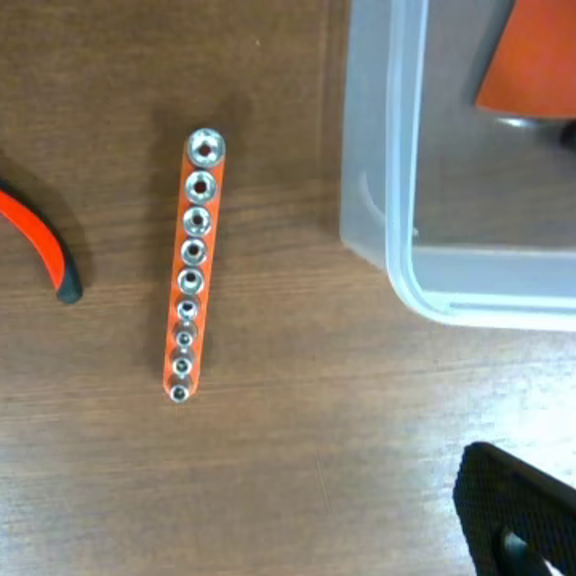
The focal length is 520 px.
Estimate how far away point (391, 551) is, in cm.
27.4
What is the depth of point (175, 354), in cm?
24.0
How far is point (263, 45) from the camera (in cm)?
22.9
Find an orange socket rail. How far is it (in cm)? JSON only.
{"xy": [200, 191], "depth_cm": 22.6}
